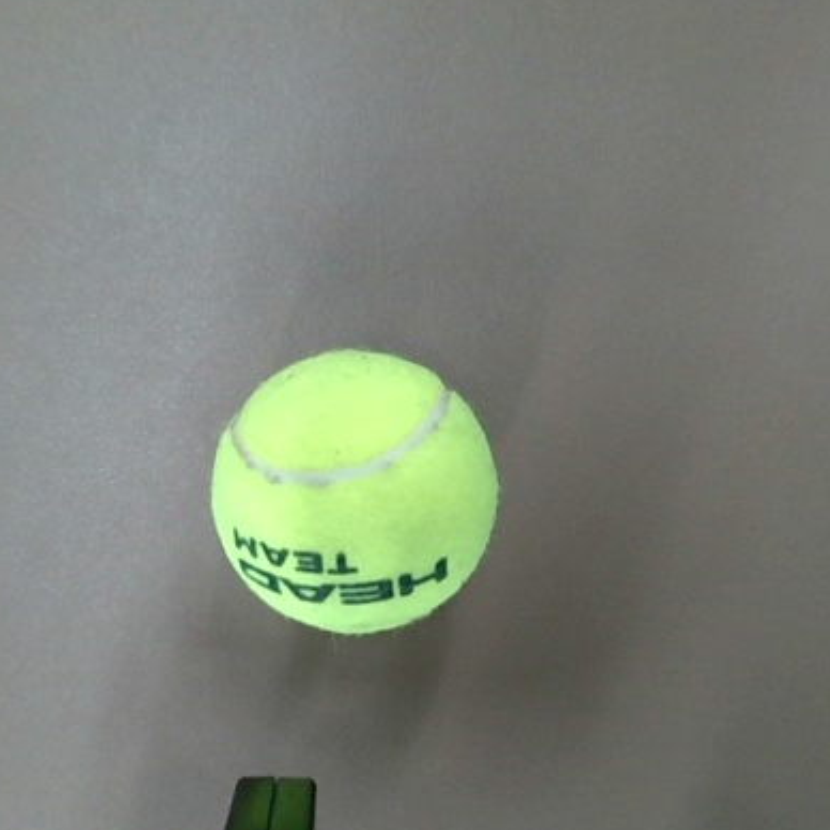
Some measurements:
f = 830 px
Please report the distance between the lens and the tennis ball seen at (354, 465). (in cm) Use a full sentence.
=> The distance from the camera to the tennis ball seen at (354, 465) is 17.0 cm.
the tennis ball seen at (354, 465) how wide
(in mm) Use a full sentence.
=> The tennis ball seen at (354, 465) is roughly 63 mm across.
